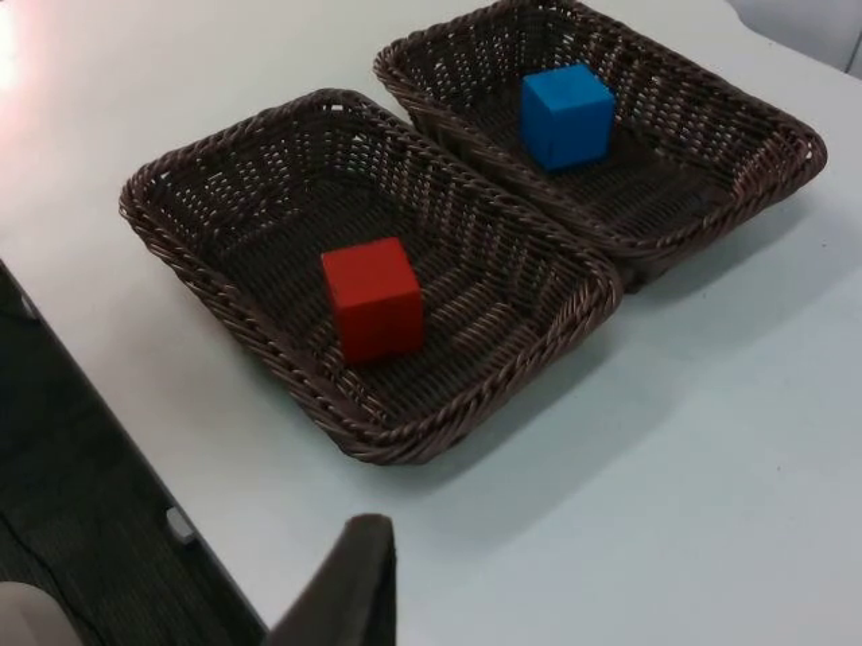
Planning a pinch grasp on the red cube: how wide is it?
~0.051 metres.
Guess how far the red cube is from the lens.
~0.459 metres.
